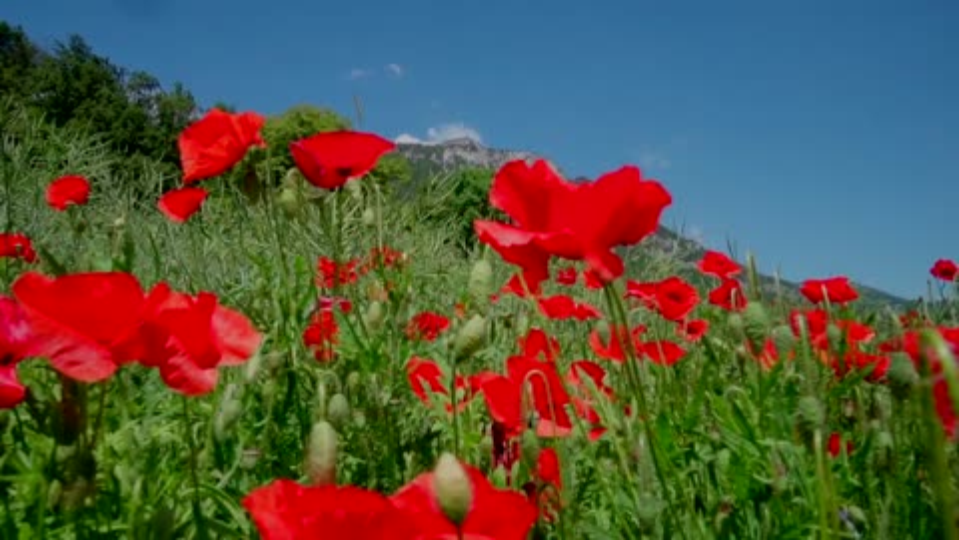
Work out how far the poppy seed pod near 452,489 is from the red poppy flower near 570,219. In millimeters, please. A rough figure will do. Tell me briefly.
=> It comes to 104 millimeters.
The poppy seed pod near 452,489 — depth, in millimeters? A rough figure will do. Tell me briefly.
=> 482 millimeters, roughly.
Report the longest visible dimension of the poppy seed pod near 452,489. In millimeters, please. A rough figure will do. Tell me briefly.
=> About 24 millimeters.
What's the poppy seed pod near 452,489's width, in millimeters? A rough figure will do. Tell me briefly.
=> It measures about 12 millimeters.
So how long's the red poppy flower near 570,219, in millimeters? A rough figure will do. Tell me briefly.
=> It measures roughly 69 millimeters.
